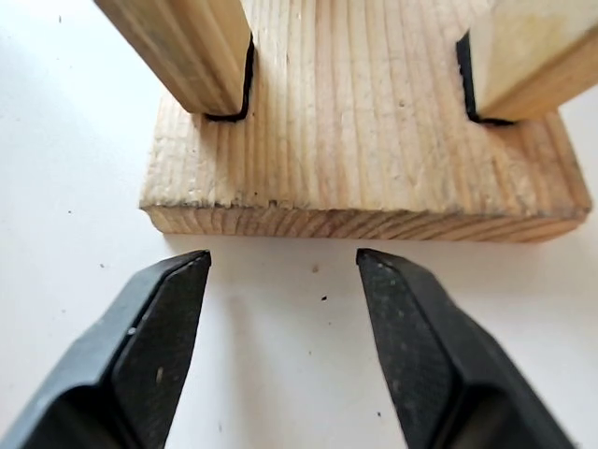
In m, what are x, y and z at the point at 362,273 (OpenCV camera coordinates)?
(0.023, 0.011, 0.092)

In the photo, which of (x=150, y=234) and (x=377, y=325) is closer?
(x=377, y=325)

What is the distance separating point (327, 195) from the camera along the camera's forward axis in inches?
3.63

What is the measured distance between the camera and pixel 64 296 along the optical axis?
0.107 meters

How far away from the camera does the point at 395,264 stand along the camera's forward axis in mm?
76

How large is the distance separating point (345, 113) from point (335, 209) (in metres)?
0.038

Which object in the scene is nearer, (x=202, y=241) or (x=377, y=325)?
(x=377, y=325)

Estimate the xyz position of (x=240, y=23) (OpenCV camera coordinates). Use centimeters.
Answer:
(-1.7, -7.4, 9.7)

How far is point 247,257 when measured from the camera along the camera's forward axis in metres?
0.110

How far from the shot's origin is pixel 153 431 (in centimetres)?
6.4

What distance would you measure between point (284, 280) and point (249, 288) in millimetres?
13

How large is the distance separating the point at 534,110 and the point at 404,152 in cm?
4.5

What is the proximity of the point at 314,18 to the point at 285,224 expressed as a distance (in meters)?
0.089

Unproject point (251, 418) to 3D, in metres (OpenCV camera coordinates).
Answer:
(-0.013, 0.057, 0.091)

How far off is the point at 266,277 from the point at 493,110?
0.320ft

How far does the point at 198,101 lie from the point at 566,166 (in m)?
0.127

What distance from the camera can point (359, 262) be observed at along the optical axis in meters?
0.096

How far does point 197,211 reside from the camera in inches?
3.79

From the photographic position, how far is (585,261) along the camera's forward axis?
104 mm

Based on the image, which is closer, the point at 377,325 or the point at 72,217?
the point at 377,325

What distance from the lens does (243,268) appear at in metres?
0.108
